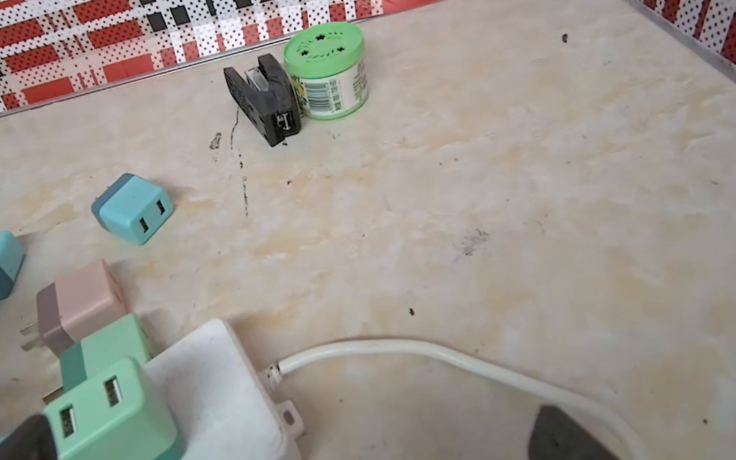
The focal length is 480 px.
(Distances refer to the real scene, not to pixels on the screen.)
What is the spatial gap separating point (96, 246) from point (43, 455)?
0.293 metres

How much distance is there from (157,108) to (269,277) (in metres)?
0.259

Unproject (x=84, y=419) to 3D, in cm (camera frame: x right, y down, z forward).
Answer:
(-10.6, 6.6, 17.2)

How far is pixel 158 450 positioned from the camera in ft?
0.633

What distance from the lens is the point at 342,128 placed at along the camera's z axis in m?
0.391

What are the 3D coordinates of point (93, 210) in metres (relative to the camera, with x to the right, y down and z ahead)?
(-0.204, -0.013, 0.328)

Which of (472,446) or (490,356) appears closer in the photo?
(472,446)

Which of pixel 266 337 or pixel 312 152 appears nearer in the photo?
pixel 266 337

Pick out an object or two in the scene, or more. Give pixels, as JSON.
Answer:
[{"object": "white cord", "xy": [409, 346]}]

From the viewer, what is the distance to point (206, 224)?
0.340 meters

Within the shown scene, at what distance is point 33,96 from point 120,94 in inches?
7.20

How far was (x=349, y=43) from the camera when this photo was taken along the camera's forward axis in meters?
0.376

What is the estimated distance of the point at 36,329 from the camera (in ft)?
0.959

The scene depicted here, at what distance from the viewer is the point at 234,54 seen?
55.9 centimetres

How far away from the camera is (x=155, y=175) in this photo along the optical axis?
15.20 inches

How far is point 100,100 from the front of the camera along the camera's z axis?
48.7 centimetres

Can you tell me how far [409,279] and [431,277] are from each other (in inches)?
0.49

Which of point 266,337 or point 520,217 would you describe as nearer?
point 266,337
